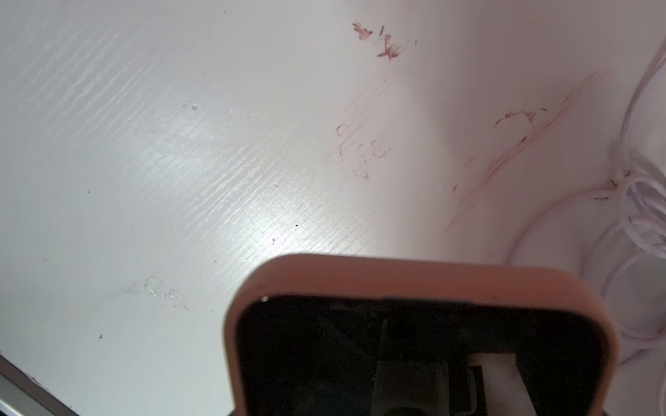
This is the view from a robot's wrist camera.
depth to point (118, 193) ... 23.5cm.
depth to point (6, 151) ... 23.8cm.
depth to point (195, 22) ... 20.2cm.
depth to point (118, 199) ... 23.6cm.
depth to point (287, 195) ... 21.9cm.
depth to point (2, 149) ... 23.8cm.
